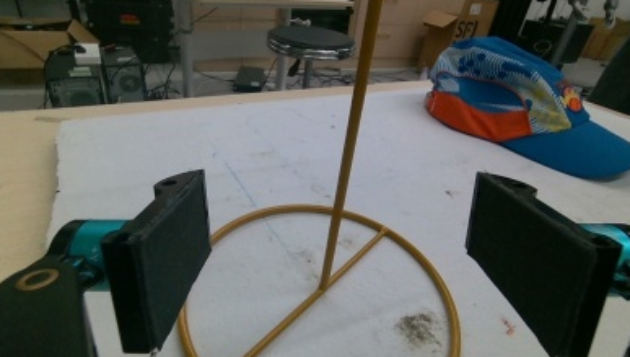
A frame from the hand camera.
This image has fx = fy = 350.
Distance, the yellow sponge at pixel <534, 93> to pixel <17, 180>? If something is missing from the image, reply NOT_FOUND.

NOT_FOUND

Of pixel <279, 126> and pixel <49, 173>, which sits deeper in the scene?

pixel <279, 126>

How far away does pixel <179, 25> sit from the point where this was shot?

about 170.9 cm

How far does the rod at pixel <350, 132> lie from the point of view of this shot? If something is missing from the image, reply NOT_FOUND.

about 15.3 cm

